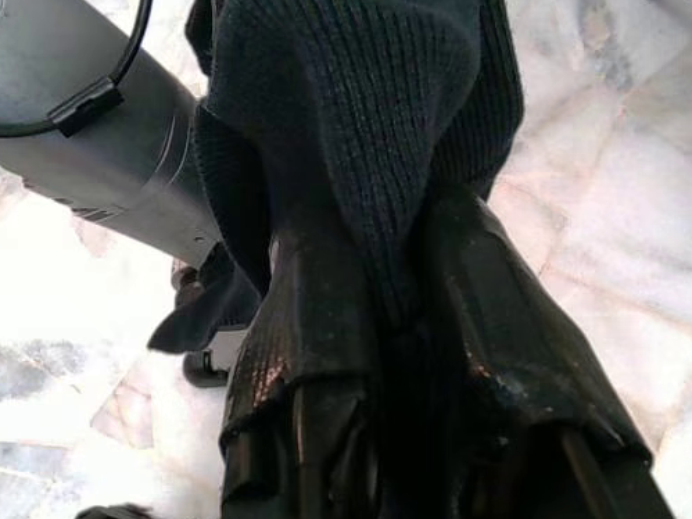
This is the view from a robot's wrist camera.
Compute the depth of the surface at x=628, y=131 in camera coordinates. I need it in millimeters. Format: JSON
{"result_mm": 984}
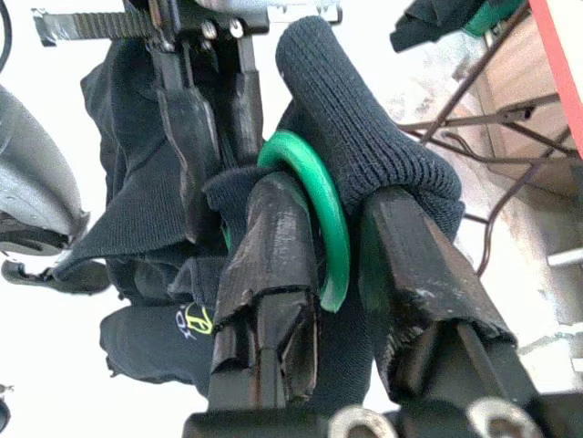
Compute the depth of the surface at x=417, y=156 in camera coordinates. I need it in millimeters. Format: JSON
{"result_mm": 73}
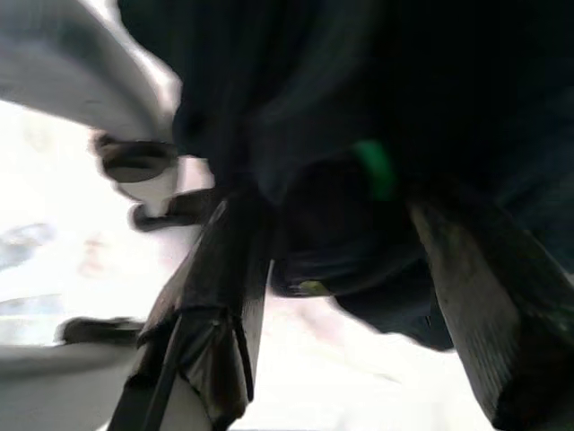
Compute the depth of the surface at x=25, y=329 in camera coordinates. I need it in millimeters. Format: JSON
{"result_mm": 653}
